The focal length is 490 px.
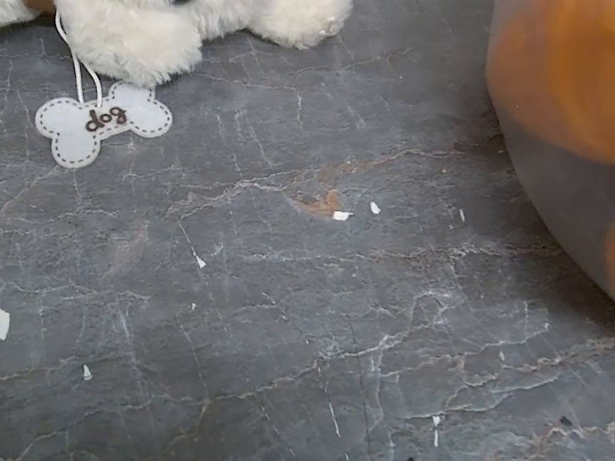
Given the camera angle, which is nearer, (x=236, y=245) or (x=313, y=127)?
(x=236, y=245)

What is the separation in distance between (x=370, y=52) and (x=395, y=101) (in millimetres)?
33

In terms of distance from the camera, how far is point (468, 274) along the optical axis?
0.201m

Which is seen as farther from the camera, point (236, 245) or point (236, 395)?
point (236, 245)

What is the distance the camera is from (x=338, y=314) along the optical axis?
0.587ft

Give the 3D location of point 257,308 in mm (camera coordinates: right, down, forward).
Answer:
(-18, 25, 172)

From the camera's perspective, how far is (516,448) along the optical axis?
0.555 ft

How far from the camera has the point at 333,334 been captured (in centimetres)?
17.4

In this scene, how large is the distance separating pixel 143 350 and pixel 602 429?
142 millimetres

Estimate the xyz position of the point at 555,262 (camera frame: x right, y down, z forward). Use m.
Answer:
(0.086, 0.011, 0.214)

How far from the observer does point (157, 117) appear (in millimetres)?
209

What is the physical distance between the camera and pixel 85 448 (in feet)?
0.436

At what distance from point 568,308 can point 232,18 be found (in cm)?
15.9

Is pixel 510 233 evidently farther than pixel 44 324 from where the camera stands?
Yes

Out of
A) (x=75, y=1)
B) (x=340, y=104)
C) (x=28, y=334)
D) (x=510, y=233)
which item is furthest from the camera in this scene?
(x=340, y=104)

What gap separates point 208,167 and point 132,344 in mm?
78

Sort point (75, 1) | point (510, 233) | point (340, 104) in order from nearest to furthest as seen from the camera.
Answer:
point (75, 1) → point (510, 233) → point (340, 104)

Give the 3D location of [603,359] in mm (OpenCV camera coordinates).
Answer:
(92, 40, 195)

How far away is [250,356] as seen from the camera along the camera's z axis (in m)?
0.162

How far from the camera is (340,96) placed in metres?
0.242

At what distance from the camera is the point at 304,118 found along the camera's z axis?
9.01 inches

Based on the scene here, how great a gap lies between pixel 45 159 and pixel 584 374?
205mm

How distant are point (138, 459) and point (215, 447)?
23 mm
